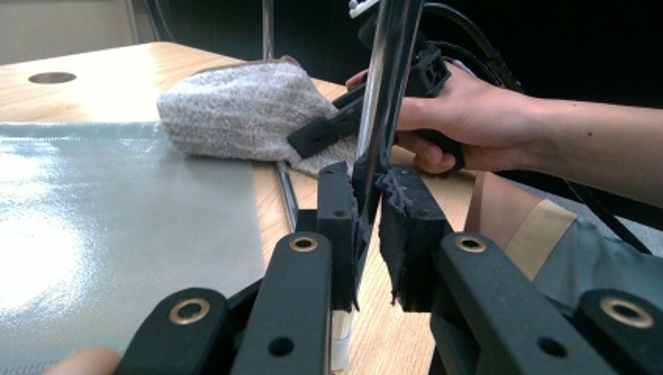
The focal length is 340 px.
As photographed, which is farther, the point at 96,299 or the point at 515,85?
the point at 515,85

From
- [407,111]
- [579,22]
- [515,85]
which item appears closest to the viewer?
[407,111]

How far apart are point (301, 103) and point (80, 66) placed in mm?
395

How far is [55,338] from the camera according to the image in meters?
0.16

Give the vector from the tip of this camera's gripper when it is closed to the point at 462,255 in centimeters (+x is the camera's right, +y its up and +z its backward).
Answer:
(1.7, -0.6, 4.4)

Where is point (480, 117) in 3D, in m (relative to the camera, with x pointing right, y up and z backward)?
(0.111, 0.052, -0.251)

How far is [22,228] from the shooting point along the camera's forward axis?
0.21 m

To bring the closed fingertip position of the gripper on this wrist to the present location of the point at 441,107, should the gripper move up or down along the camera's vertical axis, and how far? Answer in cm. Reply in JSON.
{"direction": "up", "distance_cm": 6.6}

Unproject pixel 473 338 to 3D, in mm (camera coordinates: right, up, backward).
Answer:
(28, -30, -67)

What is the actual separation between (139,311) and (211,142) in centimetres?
15.2

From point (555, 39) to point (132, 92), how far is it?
789 millimetres

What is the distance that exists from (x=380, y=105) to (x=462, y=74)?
0.718ft

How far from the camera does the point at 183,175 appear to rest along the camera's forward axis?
0.916 feet

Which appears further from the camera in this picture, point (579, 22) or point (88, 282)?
point (579, 22)

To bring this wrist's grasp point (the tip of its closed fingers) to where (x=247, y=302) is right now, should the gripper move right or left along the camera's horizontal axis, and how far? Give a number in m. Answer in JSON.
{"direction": "left", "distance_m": 0.027}

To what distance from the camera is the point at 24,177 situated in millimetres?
254

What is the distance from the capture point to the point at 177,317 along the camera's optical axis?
0.187 feet

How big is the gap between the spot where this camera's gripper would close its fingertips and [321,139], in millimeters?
180

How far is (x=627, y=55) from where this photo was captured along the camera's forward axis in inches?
25.86

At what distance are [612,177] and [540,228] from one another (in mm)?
76

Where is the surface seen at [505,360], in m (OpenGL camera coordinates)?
(0.025, -0.025, -0.048)

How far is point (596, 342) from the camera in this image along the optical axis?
5.4 cm

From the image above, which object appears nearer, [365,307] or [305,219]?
[305,219]

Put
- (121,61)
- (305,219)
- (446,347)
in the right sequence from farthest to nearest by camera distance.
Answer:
(121,61) → (305,219) → (446,347)

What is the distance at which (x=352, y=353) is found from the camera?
16.8 centimetres

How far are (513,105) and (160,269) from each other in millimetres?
266

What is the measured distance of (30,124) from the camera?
1.052 ft
